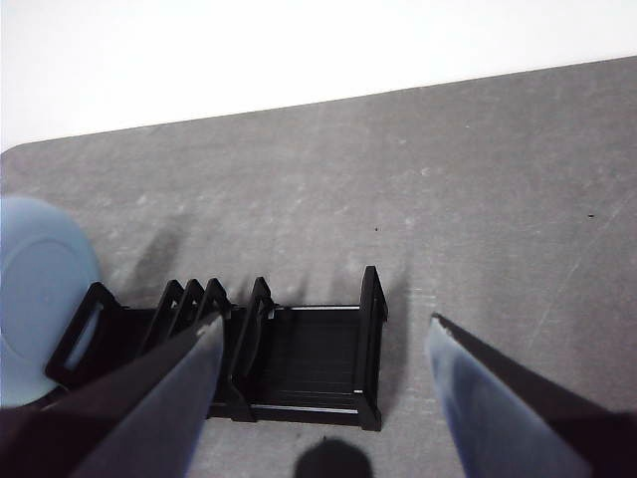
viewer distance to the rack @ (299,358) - 0.441 m.
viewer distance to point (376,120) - 0.671 m.
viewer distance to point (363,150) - 0.633 m.
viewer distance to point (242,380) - 0.388 m.
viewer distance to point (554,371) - 0.380 m.
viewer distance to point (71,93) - 0.808 m.
